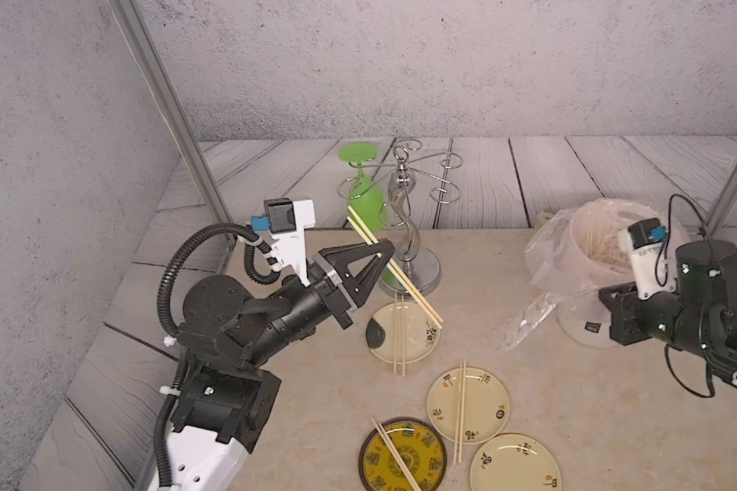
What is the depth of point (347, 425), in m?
0.92
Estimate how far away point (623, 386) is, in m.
0.97
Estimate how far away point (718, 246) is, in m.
0.51
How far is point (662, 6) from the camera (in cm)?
88.2
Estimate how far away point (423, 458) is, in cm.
87.7
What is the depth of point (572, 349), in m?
1.03
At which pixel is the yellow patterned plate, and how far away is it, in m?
(421, 451), 0.886 m
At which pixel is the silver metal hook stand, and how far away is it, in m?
(406, 158), 0.910 m
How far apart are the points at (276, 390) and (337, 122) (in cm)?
68.1
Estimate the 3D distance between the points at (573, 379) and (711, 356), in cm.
50.7
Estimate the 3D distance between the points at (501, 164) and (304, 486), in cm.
75.5
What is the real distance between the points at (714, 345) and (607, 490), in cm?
46.1
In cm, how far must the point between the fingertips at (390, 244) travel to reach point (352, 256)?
5.2
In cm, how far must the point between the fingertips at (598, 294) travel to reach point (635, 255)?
11.1
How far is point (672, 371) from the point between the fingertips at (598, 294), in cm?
14.9
